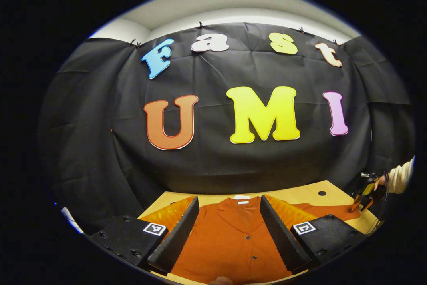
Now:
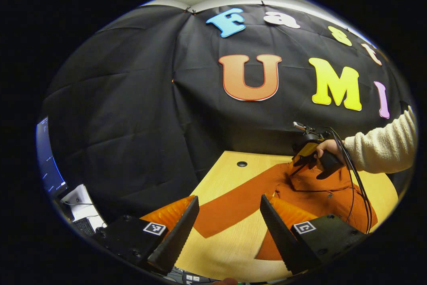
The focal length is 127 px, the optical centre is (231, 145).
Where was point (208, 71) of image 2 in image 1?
[136, 120]
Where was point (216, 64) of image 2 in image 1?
[142, 112]
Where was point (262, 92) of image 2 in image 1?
[180, 140]
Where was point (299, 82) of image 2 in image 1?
[216, 122]
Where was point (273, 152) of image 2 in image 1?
[204, 192]
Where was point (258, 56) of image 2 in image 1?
[176, 100]
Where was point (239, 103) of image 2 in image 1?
[162, 153]
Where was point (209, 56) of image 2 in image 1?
[137, 103]
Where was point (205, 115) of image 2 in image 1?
[139, 161]
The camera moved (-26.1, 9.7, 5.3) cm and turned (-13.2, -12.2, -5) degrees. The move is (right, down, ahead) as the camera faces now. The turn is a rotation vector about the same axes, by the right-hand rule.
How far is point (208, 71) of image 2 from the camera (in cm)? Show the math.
Match in image 1: (136, 120)
Lens distortion: too large to triangulate
Depth ≈ 53.9 cm
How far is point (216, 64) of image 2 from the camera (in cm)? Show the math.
Match in image 1: (142, 112)
Lens distortion: too large to triangulate
Depth ≈ 52.7 cm
